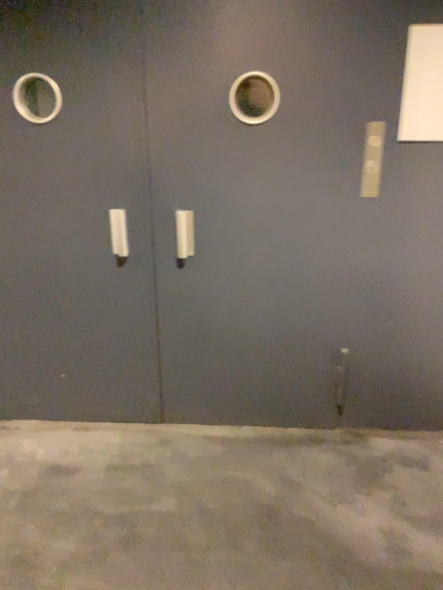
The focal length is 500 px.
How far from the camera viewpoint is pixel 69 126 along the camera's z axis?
2.07m

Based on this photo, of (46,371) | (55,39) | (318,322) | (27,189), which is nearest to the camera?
(55,39)

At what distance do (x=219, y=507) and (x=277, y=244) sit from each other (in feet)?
3.70

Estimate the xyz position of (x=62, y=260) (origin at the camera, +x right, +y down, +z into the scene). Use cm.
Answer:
(-73, -13, 228)

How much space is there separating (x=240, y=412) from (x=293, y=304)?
0.64 metres

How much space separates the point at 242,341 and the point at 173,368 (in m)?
0.38

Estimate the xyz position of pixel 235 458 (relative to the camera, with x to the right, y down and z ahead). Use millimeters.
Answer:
(68, 780, 2268)

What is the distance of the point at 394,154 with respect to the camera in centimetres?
205

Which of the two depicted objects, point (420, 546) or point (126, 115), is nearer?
point (420, 546)

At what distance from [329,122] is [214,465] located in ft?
5.12

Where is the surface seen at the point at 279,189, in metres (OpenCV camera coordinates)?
(0.25, -0.43, 2.12)

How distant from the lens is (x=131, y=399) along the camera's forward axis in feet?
8.27

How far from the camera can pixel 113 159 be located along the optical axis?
6.91 feet

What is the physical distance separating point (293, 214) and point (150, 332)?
874 mm

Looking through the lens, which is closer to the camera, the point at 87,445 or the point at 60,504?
the point at 60,504

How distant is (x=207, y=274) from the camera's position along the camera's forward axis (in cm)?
227

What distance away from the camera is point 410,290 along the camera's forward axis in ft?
7.38

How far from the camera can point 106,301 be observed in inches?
92.1

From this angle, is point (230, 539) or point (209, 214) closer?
point (230, 539)

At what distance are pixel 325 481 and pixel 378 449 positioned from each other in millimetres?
367

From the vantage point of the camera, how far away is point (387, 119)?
201 cm

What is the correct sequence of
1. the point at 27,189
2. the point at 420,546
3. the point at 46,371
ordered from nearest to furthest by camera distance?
1. the point at 420,546
2. the point at 27,189
3. the point at 46,371

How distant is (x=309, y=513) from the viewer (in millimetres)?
1961
